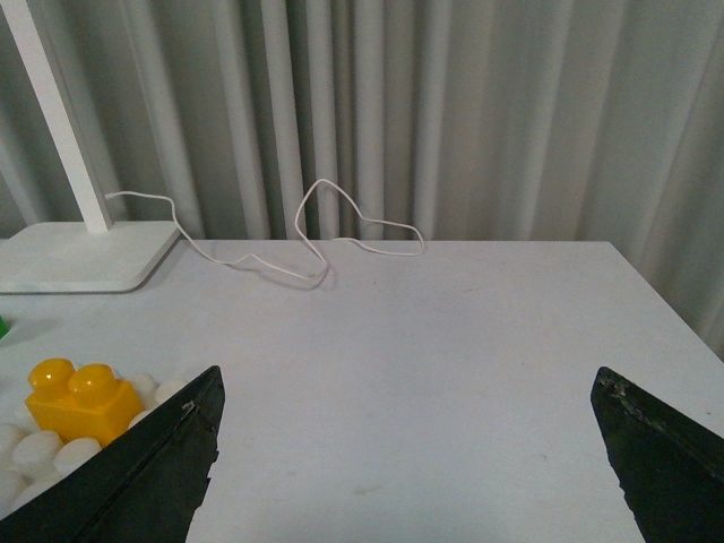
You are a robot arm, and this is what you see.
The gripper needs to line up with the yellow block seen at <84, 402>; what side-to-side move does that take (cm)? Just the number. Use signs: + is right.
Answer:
-18.3
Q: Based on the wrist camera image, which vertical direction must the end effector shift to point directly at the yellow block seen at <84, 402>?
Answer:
down
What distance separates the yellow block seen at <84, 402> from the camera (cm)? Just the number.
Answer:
28.1
